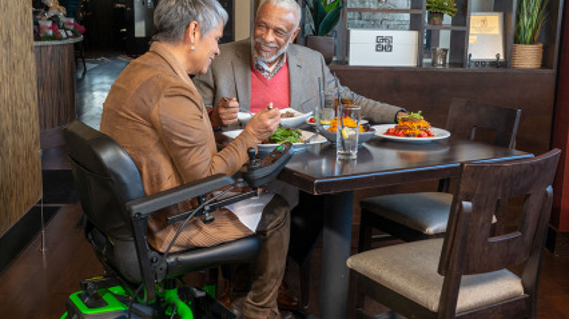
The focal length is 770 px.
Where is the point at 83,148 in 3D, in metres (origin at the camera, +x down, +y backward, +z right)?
(-0.03, -2.15, -0.55)

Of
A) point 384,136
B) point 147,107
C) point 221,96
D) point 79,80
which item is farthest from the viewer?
point 79,80

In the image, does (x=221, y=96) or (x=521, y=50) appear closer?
(x=221, y=96)

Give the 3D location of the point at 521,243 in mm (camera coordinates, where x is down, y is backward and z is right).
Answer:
(239, -2182, 674)

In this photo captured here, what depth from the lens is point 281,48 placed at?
10.6ft

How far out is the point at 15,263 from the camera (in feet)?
12.5

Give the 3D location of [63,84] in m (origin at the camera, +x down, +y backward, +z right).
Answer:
(-0.66, -6.86, -1.95)

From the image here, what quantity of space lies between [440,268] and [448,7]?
7.98 ft

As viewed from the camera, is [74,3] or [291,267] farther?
[74,3]

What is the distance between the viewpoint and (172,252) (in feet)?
7.51

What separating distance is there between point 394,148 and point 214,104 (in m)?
1.03

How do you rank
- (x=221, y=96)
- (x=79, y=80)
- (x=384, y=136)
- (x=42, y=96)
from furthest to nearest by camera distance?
(x=79, y=80) > (x=42, y=96) > (x=221, y=96) > (x=384, y=136)

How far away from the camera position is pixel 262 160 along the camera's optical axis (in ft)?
7.89

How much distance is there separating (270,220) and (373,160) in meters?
0.38

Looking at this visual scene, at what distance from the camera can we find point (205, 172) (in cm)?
225

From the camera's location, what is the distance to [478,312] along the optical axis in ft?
7.23

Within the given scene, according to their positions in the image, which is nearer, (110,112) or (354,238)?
(110,112)

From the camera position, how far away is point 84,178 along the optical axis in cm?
223

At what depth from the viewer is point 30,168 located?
399 centimetres

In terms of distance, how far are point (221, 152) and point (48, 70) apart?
4.63 m

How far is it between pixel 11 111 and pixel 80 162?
1567mm

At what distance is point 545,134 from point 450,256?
236 centimetres

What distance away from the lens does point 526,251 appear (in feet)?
7.25
